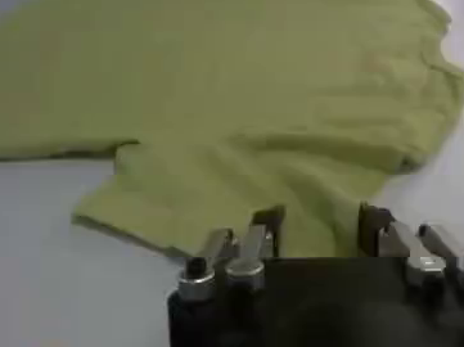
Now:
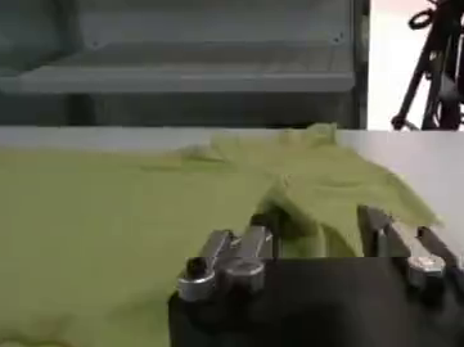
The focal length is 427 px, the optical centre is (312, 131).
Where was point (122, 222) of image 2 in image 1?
[208, 16]
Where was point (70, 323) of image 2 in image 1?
[188, 58]
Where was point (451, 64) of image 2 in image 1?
out of view
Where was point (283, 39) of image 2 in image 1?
out of view
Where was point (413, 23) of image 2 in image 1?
out of view
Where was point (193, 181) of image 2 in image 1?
out of view
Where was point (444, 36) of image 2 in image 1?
out of view
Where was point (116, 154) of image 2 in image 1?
out of view
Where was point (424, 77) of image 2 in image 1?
out of view
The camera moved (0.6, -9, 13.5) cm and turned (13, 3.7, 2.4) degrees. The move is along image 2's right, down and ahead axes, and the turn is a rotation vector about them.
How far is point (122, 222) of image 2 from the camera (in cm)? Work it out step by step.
Match in image 1: (208, 16)
Lens distortion: small
Corrected for the turn = (208, 16) rotated by (-13, -3.7, -2.4) degrees = (179, 119)
Shift in y = 119 − 222 = -103 px
Pixels from centre = 119 − 131 = -12 px
Depth = (focal length × move down − pixels from centre × move ahead) ÷ shift = (427 × (-9) − (-12) × 13.5) ÷ (-103) = (-3843 − (-162)) ÷ (-103) = -3681 ÷ (-103) = 35.7 cm
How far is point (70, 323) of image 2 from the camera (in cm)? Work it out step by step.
Match in image 1: (188, 58)
Lens distortion: small
Corrected for the turn = (188, 58) rotated by (-13, -3.7, -2.4) degrees = (158, 161)
Shift in y = 161 − 323 = -162 px
Pixels from centre = 161 − 131 = 30 px
Depth = (focal length × move down − pixels from centre × move ahead) ÷ shift = (427 × (-9) − 30 × 13.5) ÷ (-162) = (-3843 − 405) ÷ (-162) = -4248 ÷ (-162) = 26.2 cm
